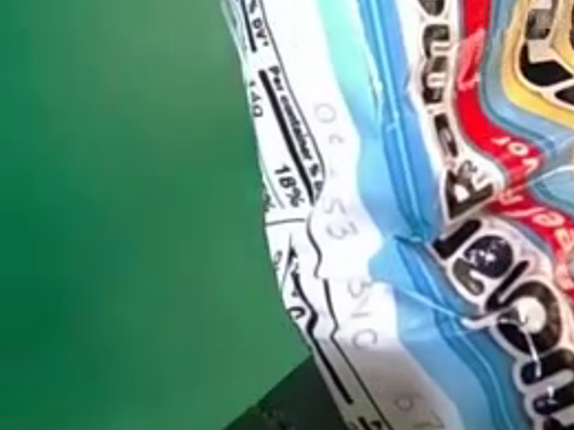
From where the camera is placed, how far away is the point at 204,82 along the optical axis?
7.83 inches

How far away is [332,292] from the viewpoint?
0.227 feet

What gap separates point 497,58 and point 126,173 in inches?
4.81

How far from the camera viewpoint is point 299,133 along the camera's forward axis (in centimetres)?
6.9

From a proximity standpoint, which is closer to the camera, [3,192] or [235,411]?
[3,192]

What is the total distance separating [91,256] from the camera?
0.164 meters

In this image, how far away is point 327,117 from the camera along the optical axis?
67 mm

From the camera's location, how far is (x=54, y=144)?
16.3cm

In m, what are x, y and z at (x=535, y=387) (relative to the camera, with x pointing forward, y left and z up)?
(0.063, -0.023, -0.016)

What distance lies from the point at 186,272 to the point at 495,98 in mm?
126

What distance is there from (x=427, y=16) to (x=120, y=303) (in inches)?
4.74

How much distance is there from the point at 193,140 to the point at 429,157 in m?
0.133

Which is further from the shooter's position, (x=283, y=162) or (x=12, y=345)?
(x=12, y=345)

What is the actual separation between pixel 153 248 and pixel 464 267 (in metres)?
0.121

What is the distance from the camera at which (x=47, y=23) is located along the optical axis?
0.547ft

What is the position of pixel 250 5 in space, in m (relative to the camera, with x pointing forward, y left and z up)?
(0.068, 0.003, 0.019)

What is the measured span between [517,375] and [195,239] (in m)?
0.132

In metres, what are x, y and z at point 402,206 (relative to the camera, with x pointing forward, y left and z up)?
(0.067, -0.011, 0.001)

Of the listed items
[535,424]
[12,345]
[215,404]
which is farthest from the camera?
[215,404]

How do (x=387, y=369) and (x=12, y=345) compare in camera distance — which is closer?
(x=387, y=369)

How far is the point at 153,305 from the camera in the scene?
17.4 centimetres

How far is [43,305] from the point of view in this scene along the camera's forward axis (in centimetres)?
15.4

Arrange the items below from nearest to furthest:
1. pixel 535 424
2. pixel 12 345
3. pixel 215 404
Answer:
pixel 535 424
pixel 12 345
pixel 215 404
